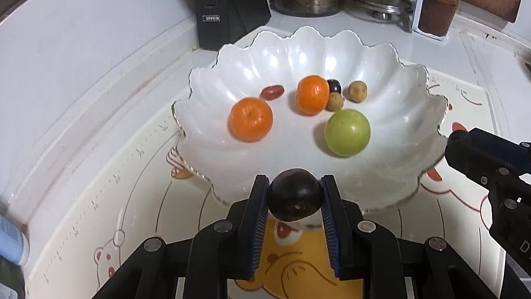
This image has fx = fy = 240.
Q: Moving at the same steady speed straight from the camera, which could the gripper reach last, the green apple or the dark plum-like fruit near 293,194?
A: The green apple.
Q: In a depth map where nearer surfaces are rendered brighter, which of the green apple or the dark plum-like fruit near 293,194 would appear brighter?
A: The dark plum-like fruit.
